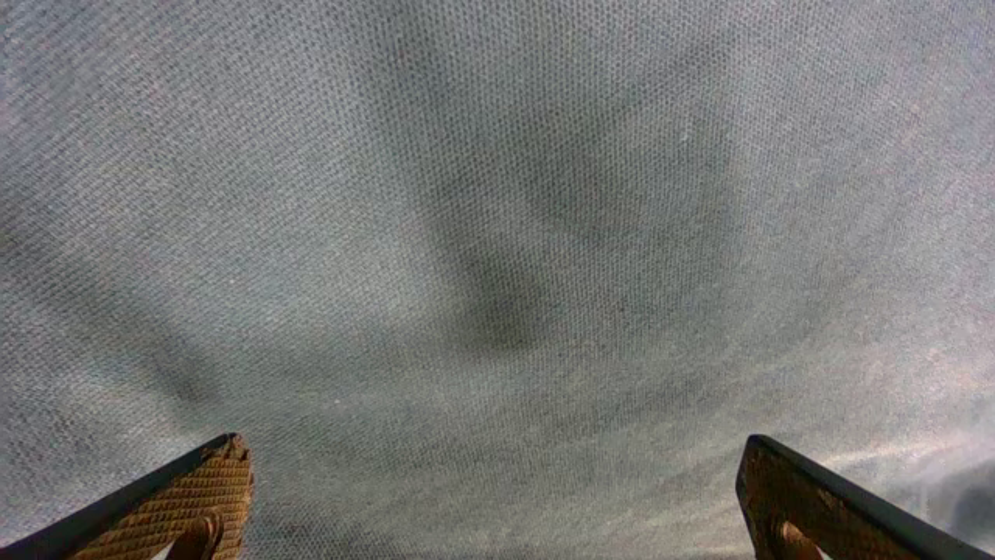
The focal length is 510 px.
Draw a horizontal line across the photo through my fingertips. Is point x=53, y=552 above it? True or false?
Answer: false
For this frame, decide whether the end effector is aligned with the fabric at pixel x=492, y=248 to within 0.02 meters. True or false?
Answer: false
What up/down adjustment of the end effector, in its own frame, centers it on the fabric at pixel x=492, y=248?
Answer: up 3.2 centimeters
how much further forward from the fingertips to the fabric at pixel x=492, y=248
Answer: 2.6 centimeters
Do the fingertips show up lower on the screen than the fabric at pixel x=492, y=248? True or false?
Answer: true
